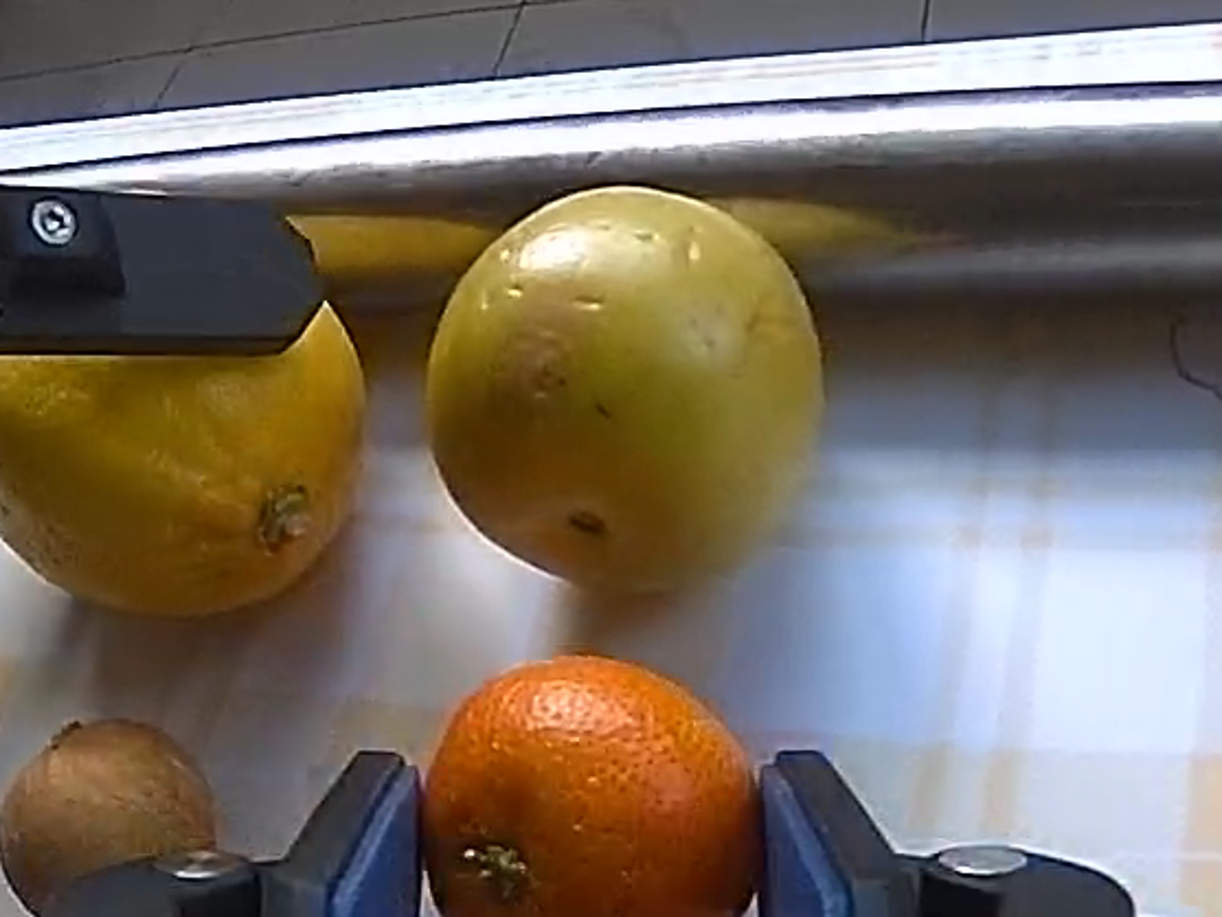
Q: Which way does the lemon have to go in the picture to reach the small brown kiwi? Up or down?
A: Down.
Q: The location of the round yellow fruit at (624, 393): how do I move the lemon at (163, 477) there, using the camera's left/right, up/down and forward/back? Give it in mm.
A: 54 millimetres right, 10 millimetres up, 13 millimetres back.
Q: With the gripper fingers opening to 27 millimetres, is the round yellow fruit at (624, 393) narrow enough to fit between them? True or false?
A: False.
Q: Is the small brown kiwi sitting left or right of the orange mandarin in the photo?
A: Left.
